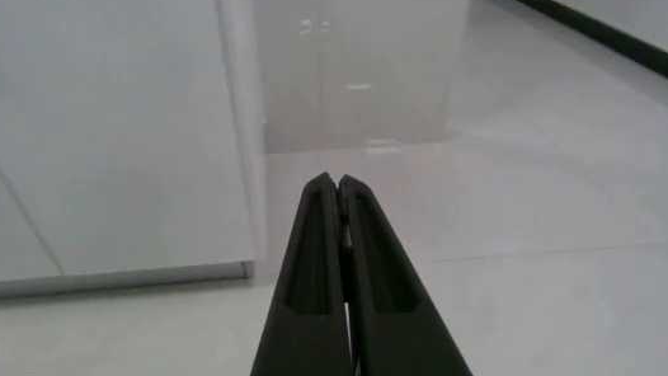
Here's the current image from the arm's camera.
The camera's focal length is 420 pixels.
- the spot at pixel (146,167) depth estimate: 64 cm.
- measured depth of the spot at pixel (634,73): 166 cm.
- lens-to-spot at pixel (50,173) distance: 63 cm.
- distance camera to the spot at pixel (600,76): 164 cm.
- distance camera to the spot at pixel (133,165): 63 cm.
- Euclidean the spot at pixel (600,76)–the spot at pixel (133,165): 169 cm.
